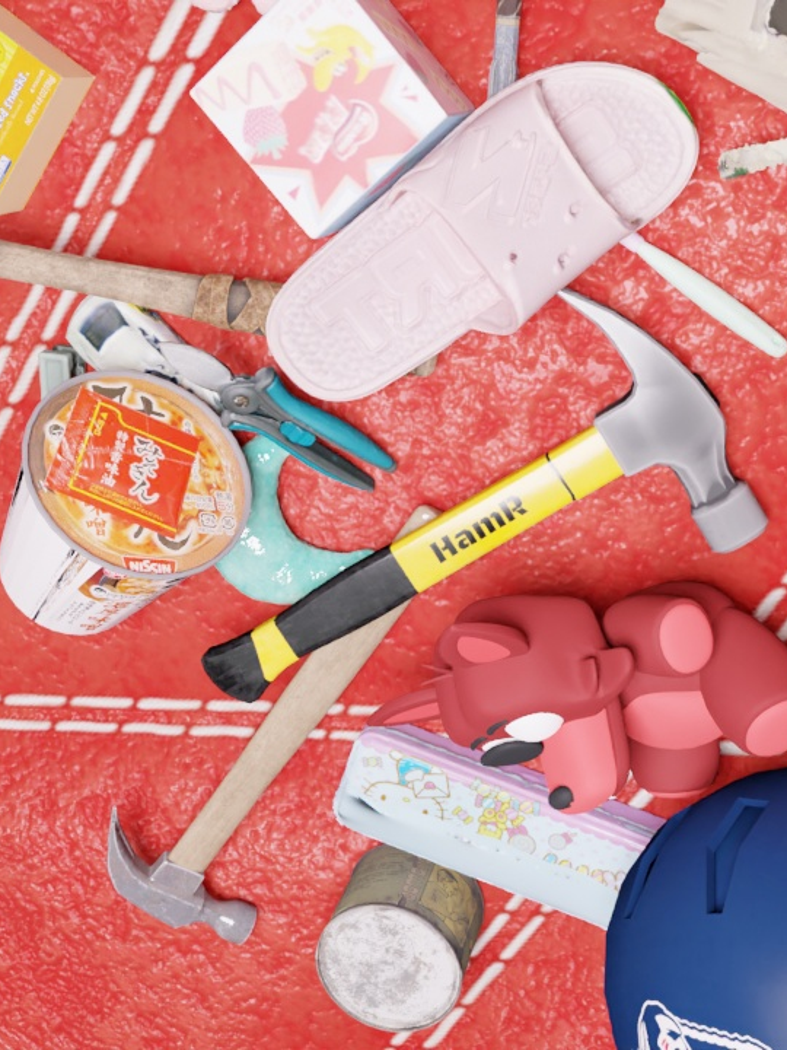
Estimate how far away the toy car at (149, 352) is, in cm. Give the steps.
Opposite edges: (69, 322), (233, 376)
Actual size parallel to the image plane ≈ 9.8 cm
Apparent size = √((233 − 69)² + (376 − 322)²) = 173 px
Focal length ≈ 1340 px
Distance = focal length × actual size / apparent size = 1340 × 9.8 / 173 = 75.9 cm
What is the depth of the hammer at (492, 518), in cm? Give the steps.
Opposite edges: (624, 317), (245, 700)
Actual size parallel to the image plane ≈ 29.7 cm
Apparent size = √((624 − 245)² + (700 − 317)²) = 539 px
Distance = focal length × actual size / apparent size = 1340 × 29.7 / 539 = 73.8 cm
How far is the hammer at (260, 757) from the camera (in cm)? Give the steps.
Opposite edges: (395, 608), (235, 942)
Actual size parallel to the image plane ≈ 22.4 cm
Apparent size = √((395 − 235)² + (942 − 608)²) = 370 px
Distance = focal length × actual size / apparent size = 1340 × 22.4 / 370 = 81.1 cm
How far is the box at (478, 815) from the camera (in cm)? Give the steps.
Opposite edges: (346, 763), (627, 872)
Actual size parallel to the image plane ≈ 18.3 cm
Apparent size = √((627 − 346)² + (872 − 763)²) = 301 px
Distance = focal length × actual size / apparent size = 1340 × 18.3 / 301 = 81.5 cm
